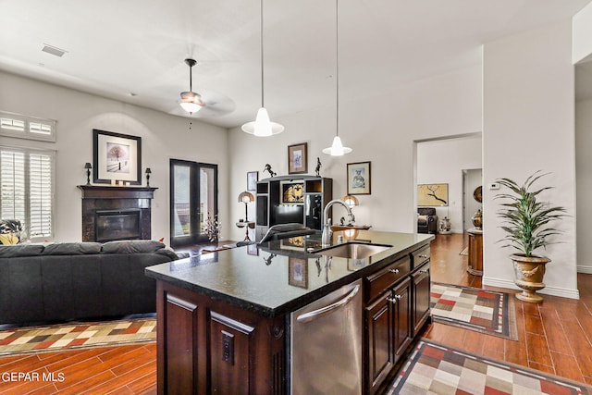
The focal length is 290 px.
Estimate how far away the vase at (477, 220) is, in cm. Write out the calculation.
Opposite edges: (478, 209), (478, 229)
Real span ≈ 37.0 cm
Span in pixels = 229 - 209 = 20 px
Depth = focal length · real span / span in pixels = 290 · 37.0 / 20 = 536.5 cm
